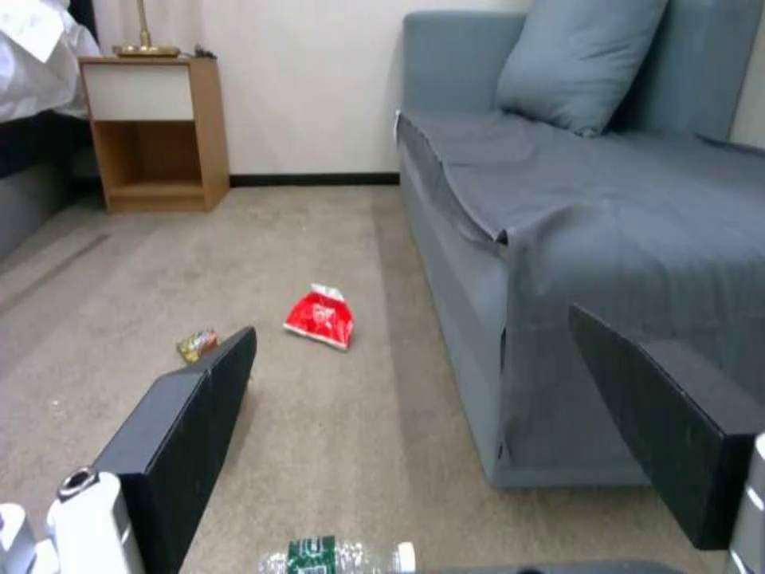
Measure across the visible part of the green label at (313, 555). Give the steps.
Real span ≈ 5.3 cm
Edges: (288, 555), (335, 555)
Span in pixels = 335 - 288 = 47 px
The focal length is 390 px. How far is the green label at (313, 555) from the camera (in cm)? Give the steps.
Distance from the camera = focal length · real span / span in pixels = 390 · 5.3 / 47 = 44.0 cm
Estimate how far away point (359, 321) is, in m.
0.947
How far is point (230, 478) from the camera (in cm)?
59.1
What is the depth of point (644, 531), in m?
0.527
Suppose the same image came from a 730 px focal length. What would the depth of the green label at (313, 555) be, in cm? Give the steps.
Distance from the camera = focal length · real span / span in pixels = 730 · 5.3 / 47 = 82.3 cm
